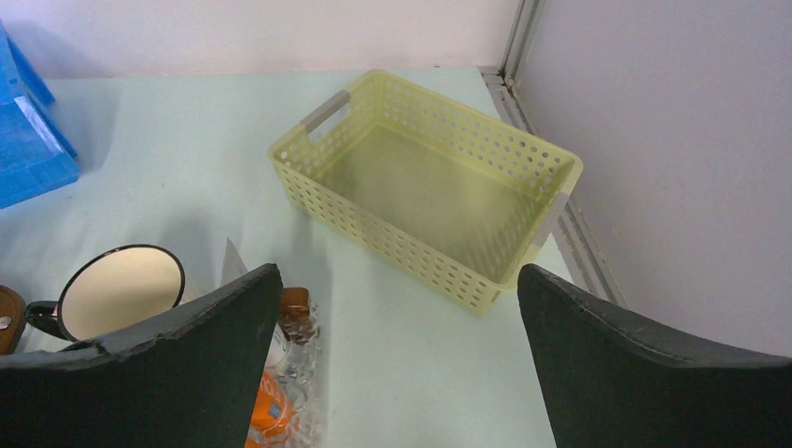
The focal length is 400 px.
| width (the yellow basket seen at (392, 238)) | 293mm |
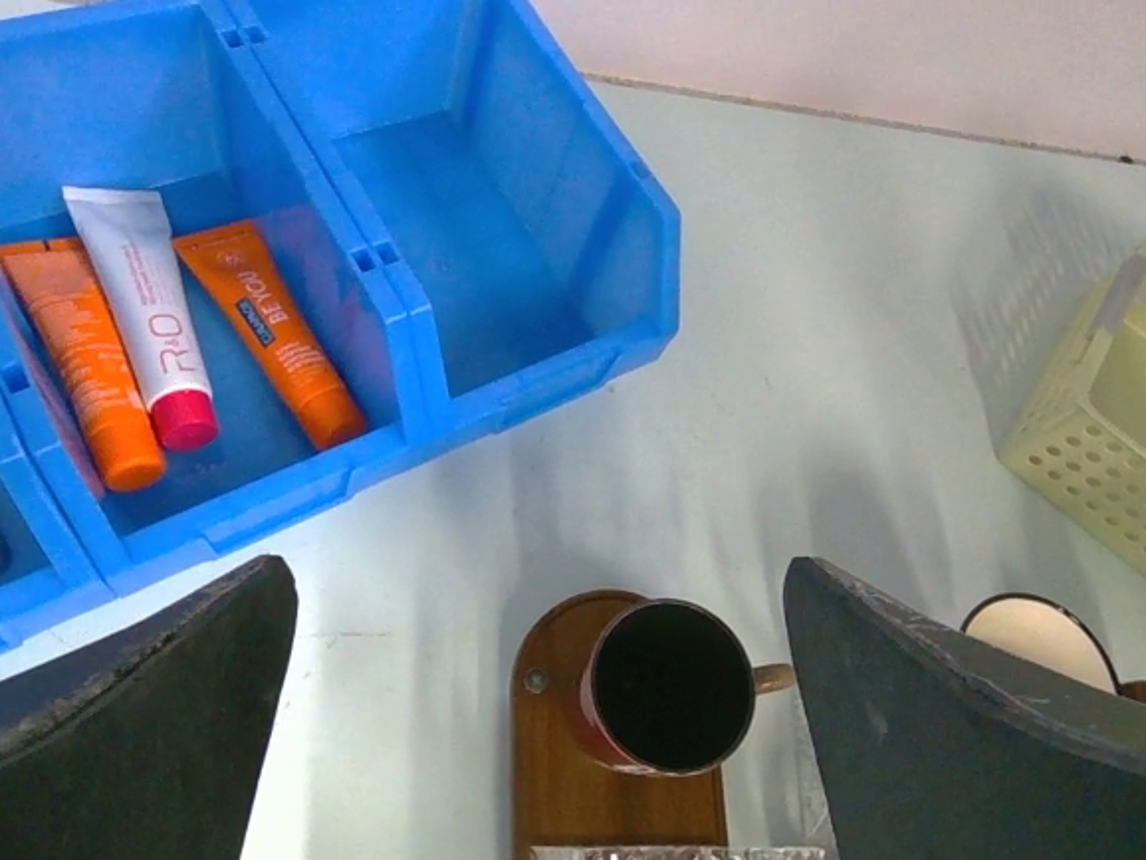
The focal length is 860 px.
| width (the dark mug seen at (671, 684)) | 66mm |
